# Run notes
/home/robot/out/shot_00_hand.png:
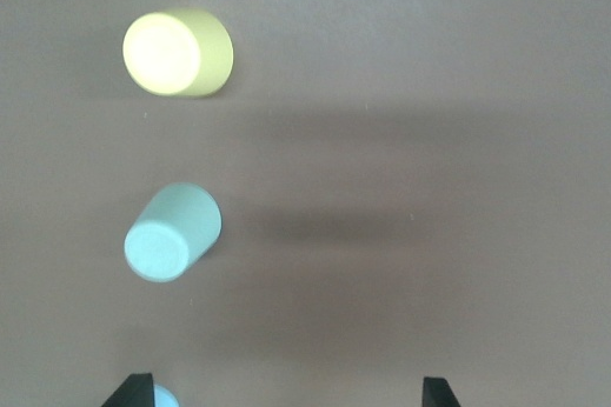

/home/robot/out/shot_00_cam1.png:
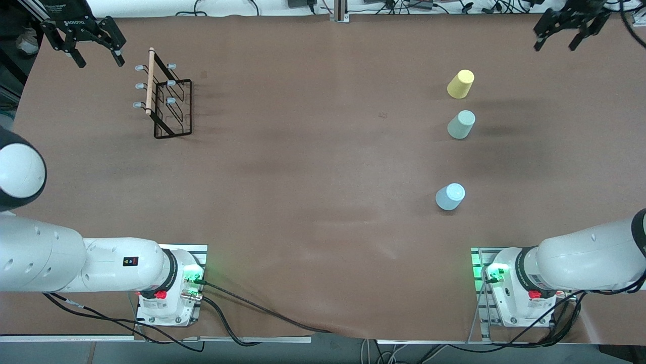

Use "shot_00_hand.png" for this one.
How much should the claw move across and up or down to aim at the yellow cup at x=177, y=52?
Left 0.094 m, up 0.163 m.

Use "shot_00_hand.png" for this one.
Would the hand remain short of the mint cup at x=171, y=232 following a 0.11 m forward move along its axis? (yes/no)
Yes.

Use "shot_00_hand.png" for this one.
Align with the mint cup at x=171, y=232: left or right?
Left.

